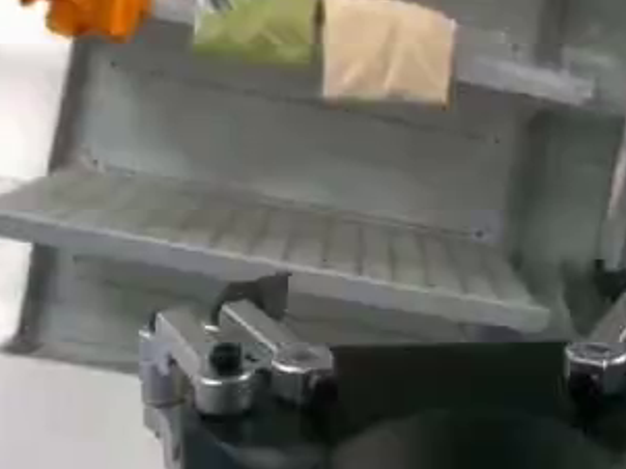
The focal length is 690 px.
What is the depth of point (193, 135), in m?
1.37
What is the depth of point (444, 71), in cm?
102.4
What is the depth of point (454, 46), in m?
1.04
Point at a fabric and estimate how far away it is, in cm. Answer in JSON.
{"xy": [388, 40], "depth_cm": 101.8}
